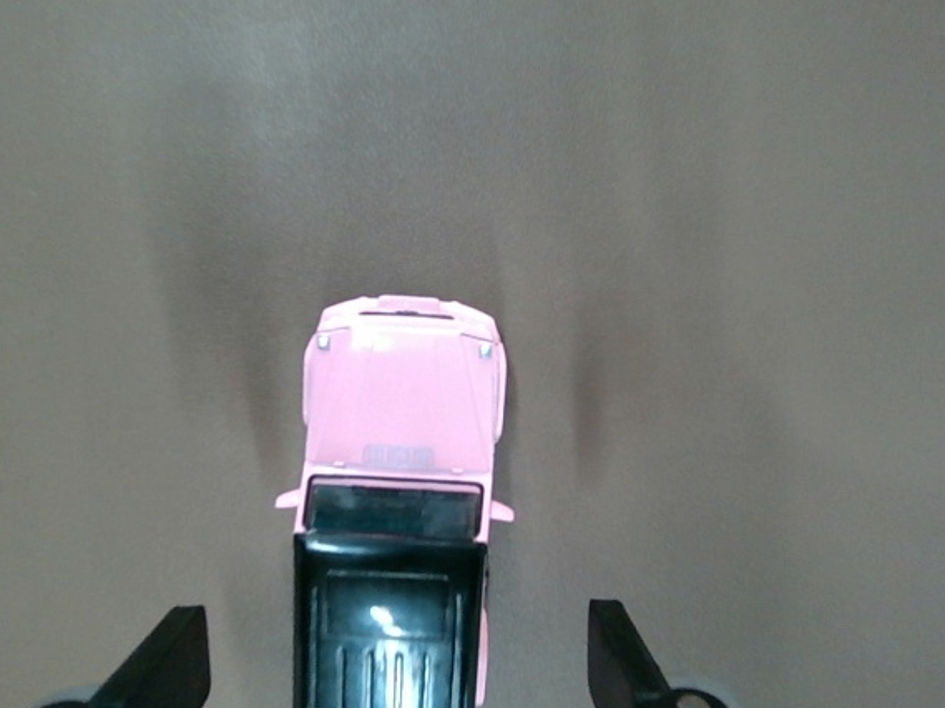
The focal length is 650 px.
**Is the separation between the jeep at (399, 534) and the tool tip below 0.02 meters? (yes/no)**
No.

